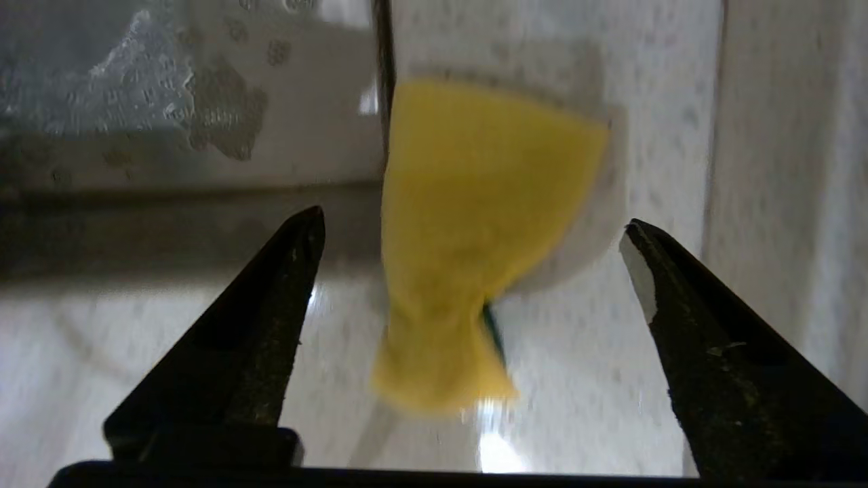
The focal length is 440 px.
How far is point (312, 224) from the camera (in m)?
0.11
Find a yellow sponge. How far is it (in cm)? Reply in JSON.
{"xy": [468, 170], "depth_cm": 12.3}
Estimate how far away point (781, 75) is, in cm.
11.0
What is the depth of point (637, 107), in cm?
12.8
